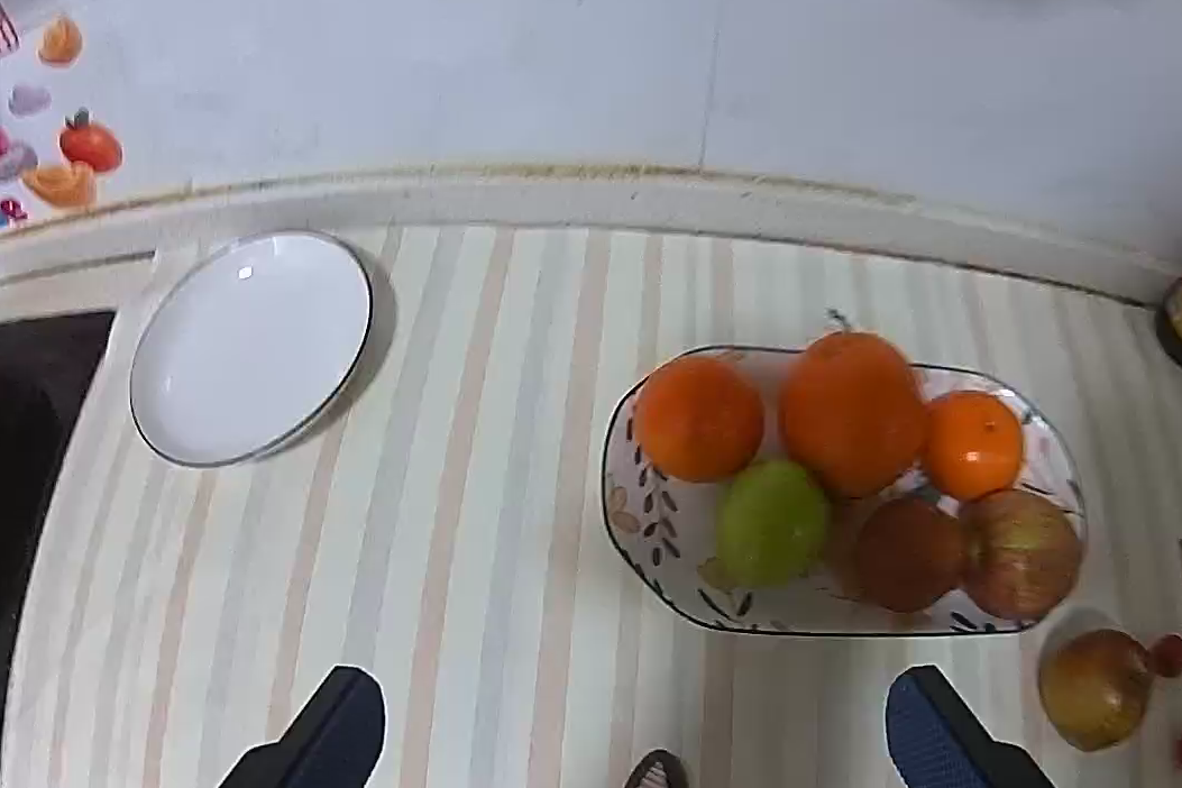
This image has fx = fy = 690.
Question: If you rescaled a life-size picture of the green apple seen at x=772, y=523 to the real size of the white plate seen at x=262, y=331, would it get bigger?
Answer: Yes

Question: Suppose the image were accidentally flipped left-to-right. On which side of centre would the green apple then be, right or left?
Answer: Left

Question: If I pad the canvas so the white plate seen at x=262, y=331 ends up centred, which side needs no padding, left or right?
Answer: Right

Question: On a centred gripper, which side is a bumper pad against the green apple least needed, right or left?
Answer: Left

